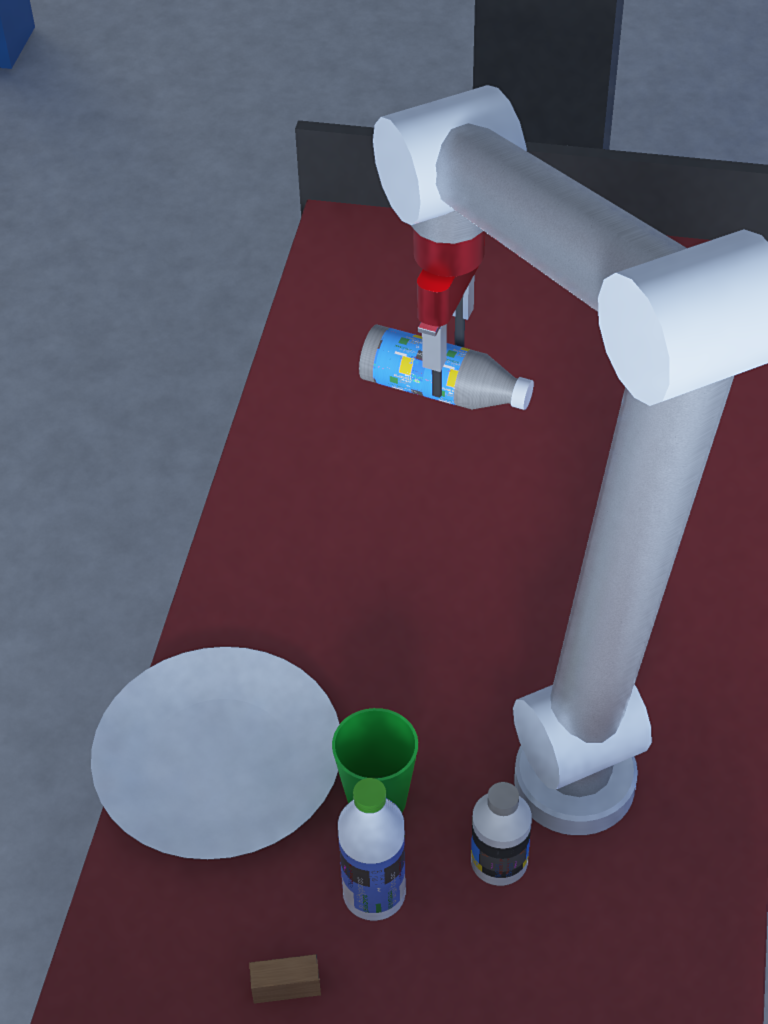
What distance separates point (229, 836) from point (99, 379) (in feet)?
5.799

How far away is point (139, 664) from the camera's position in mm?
2872

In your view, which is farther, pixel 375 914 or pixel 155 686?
pixel 155 686

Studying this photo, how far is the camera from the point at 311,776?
1760mm

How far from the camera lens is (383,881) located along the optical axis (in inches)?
63.41

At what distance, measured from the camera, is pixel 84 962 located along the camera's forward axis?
5.386 ft

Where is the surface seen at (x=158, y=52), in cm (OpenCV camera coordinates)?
(-54.5, -111.0, 407.5)

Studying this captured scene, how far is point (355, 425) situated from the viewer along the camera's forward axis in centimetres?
211.4

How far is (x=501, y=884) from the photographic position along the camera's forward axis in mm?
1686

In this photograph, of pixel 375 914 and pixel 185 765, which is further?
pixel 185 765

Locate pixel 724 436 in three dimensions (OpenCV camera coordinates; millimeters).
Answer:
(422, -94, 2090)

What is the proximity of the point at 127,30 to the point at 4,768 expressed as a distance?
83.68 inches

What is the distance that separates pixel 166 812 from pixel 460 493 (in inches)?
21.45

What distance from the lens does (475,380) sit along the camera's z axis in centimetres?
165.6

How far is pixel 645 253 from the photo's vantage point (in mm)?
1192

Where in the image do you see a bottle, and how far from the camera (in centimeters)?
(500,835), 162.2 centimeters

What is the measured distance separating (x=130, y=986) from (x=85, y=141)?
261.2 centimetres
